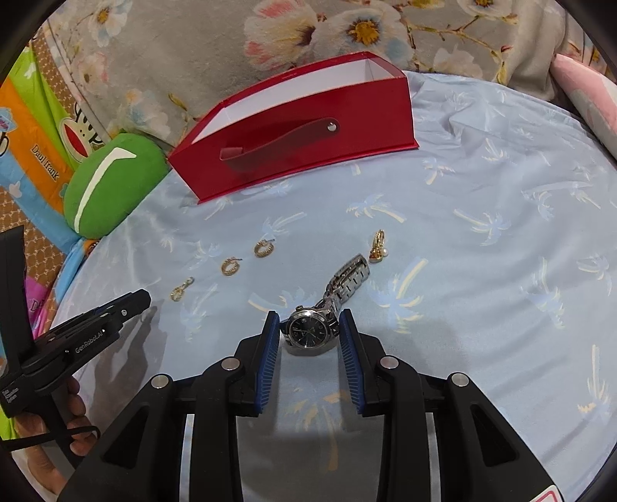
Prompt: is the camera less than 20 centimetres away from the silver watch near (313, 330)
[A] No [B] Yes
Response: [B] Yes

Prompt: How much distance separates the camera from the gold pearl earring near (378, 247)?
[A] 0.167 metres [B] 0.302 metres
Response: [A] 0.167 metres

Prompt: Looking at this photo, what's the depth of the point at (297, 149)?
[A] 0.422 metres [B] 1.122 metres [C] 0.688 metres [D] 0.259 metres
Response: [D] 0.259 metres

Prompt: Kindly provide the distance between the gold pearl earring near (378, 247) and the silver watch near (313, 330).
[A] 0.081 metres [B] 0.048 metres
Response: [A] 0.081 metres

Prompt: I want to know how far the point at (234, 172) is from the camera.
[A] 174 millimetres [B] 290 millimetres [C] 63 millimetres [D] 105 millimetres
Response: [B] 290 millimetres

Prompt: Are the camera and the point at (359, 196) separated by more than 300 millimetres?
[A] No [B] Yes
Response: [A] No

